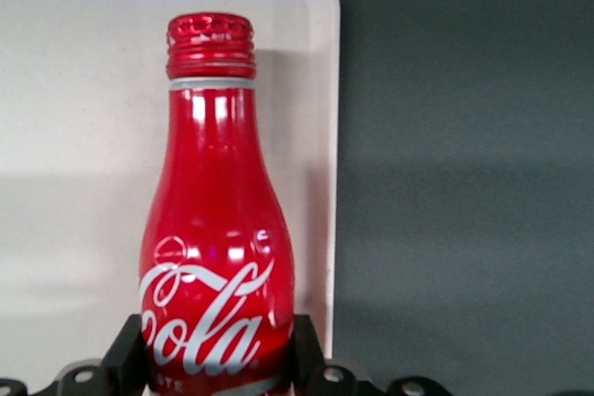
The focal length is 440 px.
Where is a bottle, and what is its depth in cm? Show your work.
Location: (215, 265)
Edge pixels: (144, 234), (287, 234)
Size in pixels = 287 − 144 = 143 px
True size ≈ 4.3 cm
Depth = focal length × true size ÷ size in pixels = 440 × 4.3 ÷ 143 = 13.2 cm
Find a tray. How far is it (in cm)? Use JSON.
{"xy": [23, 84], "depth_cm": 17.2}
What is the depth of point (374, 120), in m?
0.178
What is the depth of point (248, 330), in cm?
12.4
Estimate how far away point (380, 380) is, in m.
0.190
